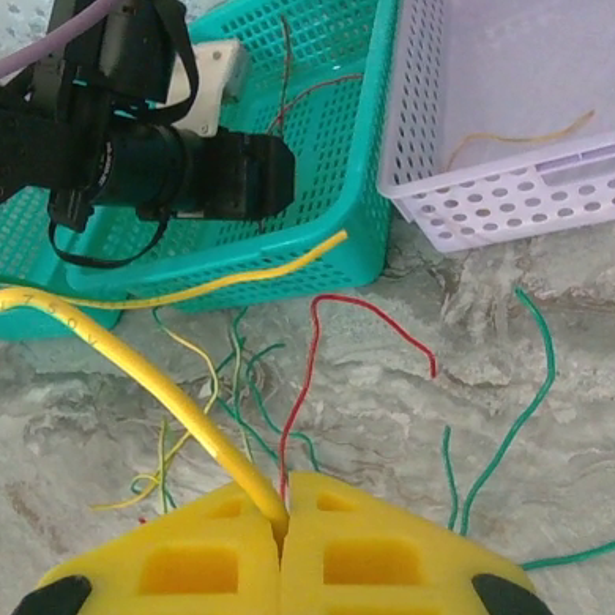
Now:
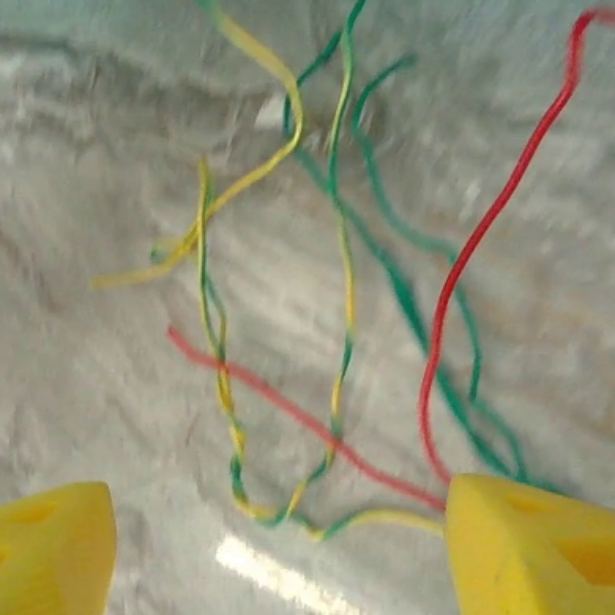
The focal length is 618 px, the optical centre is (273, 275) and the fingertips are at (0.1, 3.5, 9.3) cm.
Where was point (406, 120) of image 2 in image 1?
[282, 377]
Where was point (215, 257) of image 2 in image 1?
[175, 483]
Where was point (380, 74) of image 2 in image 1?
[260, 353]
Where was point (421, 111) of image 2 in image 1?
[290, 370]
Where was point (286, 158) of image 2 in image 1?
[212, 409]
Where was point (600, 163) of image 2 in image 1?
[380, 377]
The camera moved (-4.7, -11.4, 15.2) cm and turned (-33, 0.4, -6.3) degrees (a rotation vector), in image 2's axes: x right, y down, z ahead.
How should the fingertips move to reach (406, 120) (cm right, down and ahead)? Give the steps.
Same point in image 1: (282, 377)
Lens distortion: small
Corrected for the turn = (282, 377) rotated by (33, -0.4, 6.3) degrees = (287, 6)
Shift in x = 287 - 406 = -119 px
Pixels from centre = 287 - 273 = 14 px
Depth = (focal length * move right - pixels from centre * move ahead) / shift = (618 * (-4.7) - 14 * 15.2) / (-119) = (-2904.6 - 212.8) / (-119) = -3117.4 / (-119) = 26.2 cm
Right of the camera = (x - centre x) * depth / focal length = (406 - 273) * 26.2 / 618 = 5.6 cm
Down from the camera = (y - centre y) * depth / focal length = (120 - 275) * 26.2 / 618 = -6.6 cm
Offset = (right, down, depth) - fingertips = (5.6, -6.6, 26.2) - (0.1, 3.5, 9.3) = (5.5, -10.1, 16.9) cm
Would the fingertips close on that exact spot? no
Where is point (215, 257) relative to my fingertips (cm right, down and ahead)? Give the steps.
Same point in image 1: (175, 483)
Lens distortion: small
Corrected for the turn = (175, 483) rotated by (33, -0.4, 6.3) degrees = (170, 105)
Shift in y = 105 - 257 = -152 px
Pixels from centre = 105 - 275 = -170 px
Depth = (focal length * move down - pixels from centre * move ahead) / shift = (618 * (-11.4) - (-170) * 15.2) / (-152) = (-7045.2 - (-2584)) / (-152) = -4461.2 / (-152) = 29.3 cm
Right of the camera = (x - centre x) * depth / focal length = (215 - 273) * 29.3 / 618 = -2.7 cm
Down from the camera = (y - centre y) * depth / focal length = (257 - 275) * 29.3 / 618 = -0.9 cm
Offset = (right, down, depth) - fingertips = (-2.7, -0.9, 29.3) - (0.1, 3.5, 9.3) = (-2.8, -4.4, 20.0) cm
Would the fingertips close on that exact spot? no
